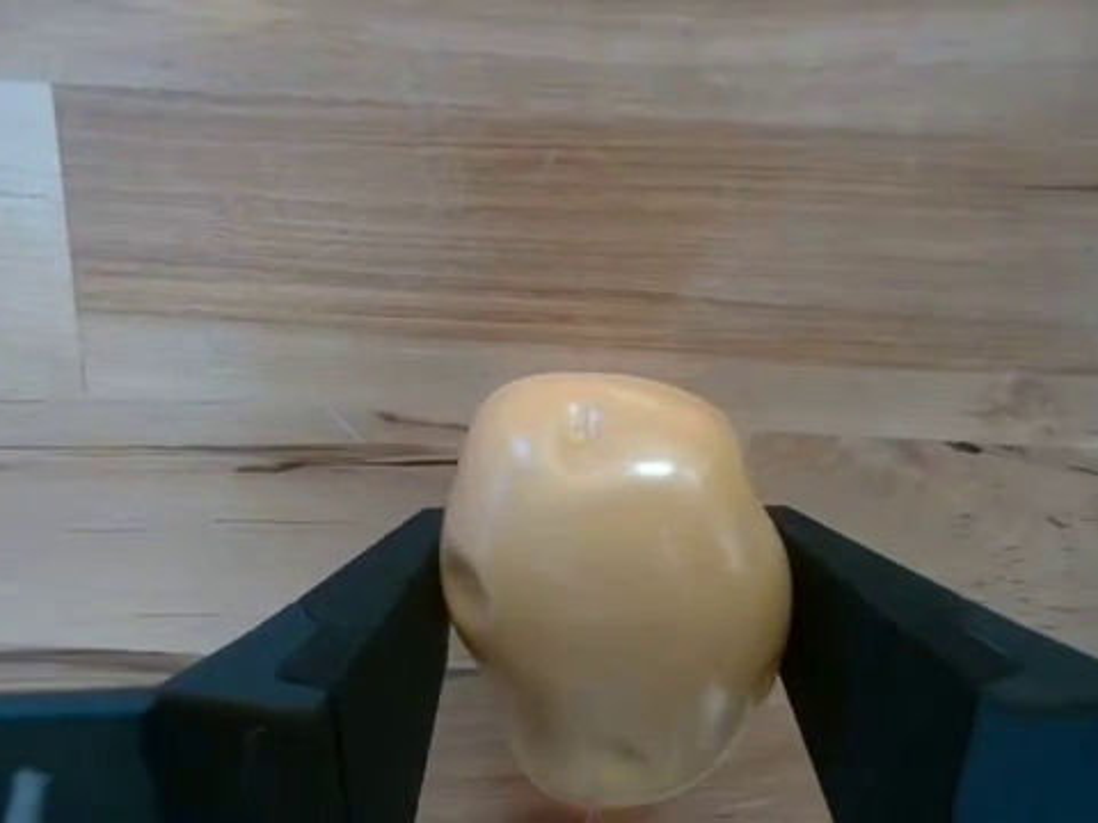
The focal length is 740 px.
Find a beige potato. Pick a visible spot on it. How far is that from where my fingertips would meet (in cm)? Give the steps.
Where the fingertips would meet: at (611, 542), depth ≈ 10.9 cm
Beige potato: at (614, 568), depth ≈ 8.2 cm
Ahead = object depth − fingertip depth = 8.2 − 10.9 = -2.7 cm
Right of the fingertips ≈ -0.2 cm
Down from the fingertips ≈ -0.2 cm
Distance = √(ahead² + right² + down²) = √((-2.7)² + (-0.2)² + (-0.2)²) = 2.7 cm
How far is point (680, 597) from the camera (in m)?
0.083
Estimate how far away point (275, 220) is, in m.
0.105
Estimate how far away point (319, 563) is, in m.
0.120
